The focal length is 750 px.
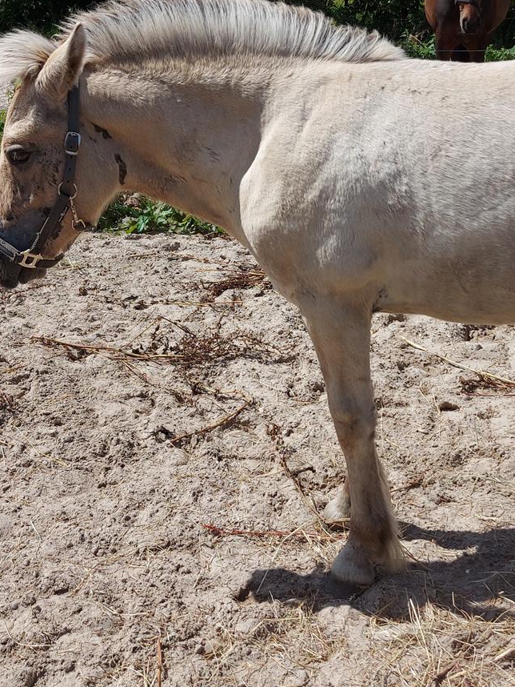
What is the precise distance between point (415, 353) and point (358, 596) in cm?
202

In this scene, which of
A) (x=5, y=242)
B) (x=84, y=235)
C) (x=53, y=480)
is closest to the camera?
(x=5, y=242)

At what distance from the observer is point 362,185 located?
8.55 ft

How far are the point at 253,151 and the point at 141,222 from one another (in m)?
4.37

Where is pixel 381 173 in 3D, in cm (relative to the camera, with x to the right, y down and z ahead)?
(43, -59, 259)

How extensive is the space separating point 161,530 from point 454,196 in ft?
6.35

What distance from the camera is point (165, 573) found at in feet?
10.4

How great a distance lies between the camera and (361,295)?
108 inches

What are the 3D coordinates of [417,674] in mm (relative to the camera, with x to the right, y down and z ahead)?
(547, 1125, 2585)

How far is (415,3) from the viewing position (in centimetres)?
1451

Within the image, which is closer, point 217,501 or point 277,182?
point 277,182

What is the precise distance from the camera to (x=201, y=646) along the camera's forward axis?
2801 millimetres

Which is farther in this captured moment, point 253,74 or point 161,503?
point 161,503

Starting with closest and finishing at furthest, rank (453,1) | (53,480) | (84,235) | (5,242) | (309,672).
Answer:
(309,672) → (5,242) → (53,480) → (84,235) → (453,1)

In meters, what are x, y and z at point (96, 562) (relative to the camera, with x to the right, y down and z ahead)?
(-0.68, 0.92, 3.23)

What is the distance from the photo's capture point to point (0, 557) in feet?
10.8

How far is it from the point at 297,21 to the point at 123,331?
268 centimetres

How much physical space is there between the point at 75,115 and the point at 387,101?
122cm

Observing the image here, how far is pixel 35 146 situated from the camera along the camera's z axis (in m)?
3.04

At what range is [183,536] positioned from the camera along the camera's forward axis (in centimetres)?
336

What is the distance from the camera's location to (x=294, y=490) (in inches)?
143

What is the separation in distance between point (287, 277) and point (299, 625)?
1.31m
